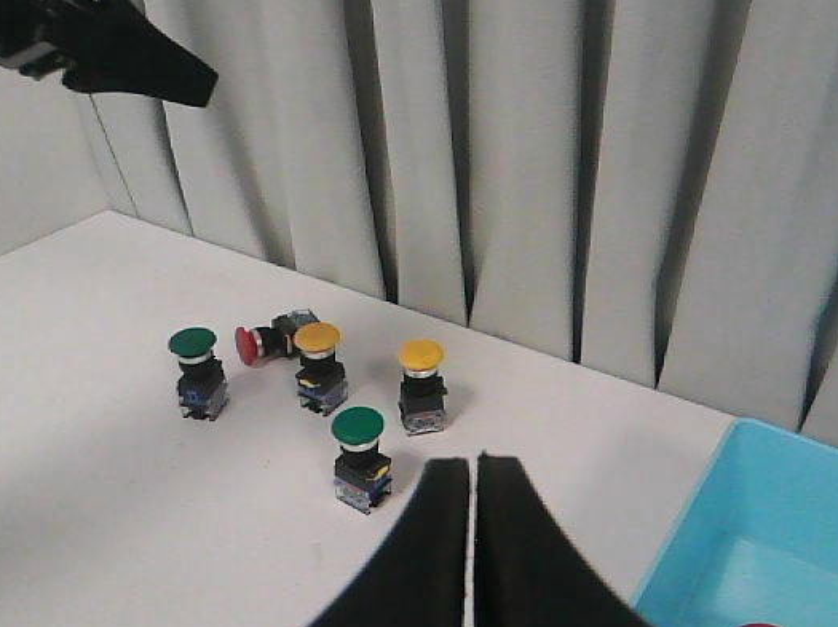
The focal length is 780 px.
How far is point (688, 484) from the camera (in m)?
0.635
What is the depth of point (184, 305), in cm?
84.6
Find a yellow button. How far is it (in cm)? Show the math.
Position in the image: (419, 354)
Edge pixels: (398, 354), (442, 354)
Size in pixels = 442 − 398 = 44 px
Actual size ≈ 3.7 cm
Distance = focal length × actual size ÷ size in pixels = 780 × 3.7 ÷ 44 = 65.6 cm
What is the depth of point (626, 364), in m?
0.739
